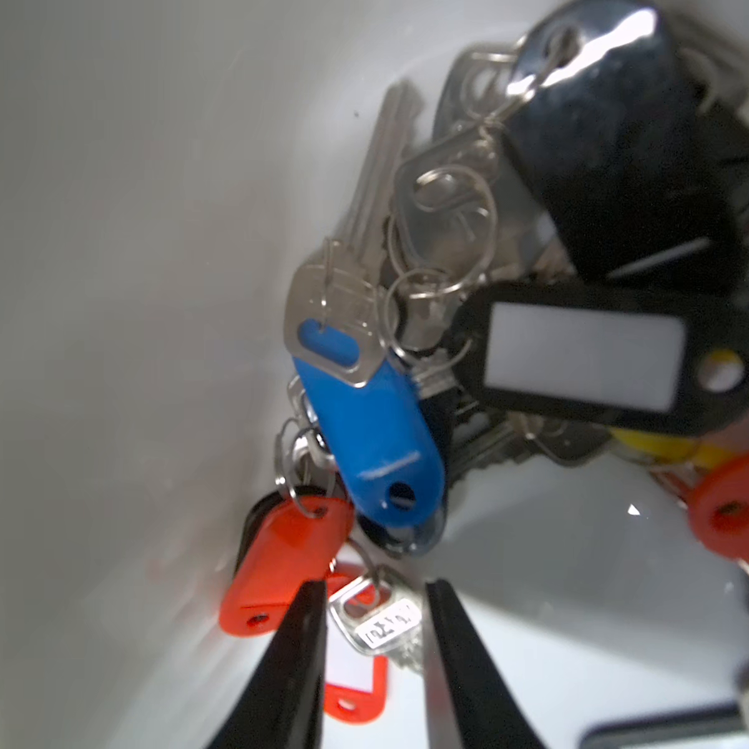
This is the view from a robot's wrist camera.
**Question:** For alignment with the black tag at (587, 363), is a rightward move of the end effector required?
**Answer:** Yes.

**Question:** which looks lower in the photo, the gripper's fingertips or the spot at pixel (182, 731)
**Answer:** The spot at pixel (182, 731).

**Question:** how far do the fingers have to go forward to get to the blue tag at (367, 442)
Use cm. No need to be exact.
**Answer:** 1cm.

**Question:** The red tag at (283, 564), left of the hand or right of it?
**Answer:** Left.

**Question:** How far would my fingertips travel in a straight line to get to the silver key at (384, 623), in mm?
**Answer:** 19mm.

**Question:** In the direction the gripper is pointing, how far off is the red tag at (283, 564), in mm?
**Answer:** 7mm.

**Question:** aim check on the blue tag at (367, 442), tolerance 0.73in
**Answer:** No.

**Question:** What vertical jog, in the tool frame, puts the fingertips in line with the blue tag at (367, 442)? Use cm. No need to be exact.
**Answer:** Up: 4cm.

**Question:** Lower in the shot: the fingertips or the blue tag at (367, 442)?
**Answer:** The fingertips.

